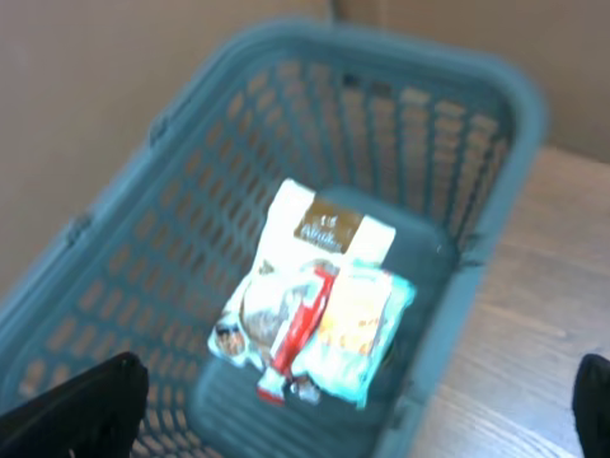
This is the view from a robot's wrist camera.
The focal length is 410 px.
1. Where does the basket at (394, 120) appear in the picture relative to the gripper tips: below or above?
above
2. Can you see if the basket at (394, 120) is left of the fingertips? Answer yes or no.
no
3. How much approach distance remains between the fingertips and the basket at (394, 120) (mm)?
approximately 350 mm
